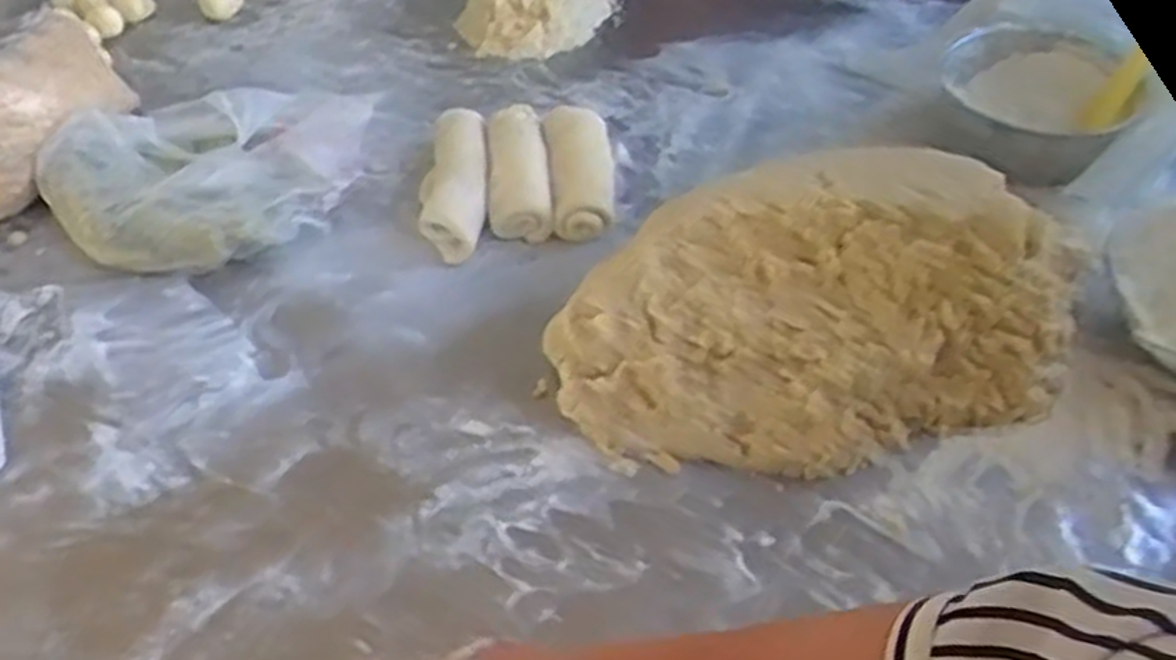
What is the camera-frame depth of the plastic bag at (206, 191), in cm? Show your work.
Edges: (35, 183), (364, 133)
Actual size across the line of sight ≈ 31.6 cm
Apparent size = sqrt((364 - 35)^2 + (183 - 133)^2) = 333 px
Focal length ≈ 1050 px
Distance from the camera = focal length * actual size / apparent size = 1050 * 31.6 / 333 = 99.6 cm
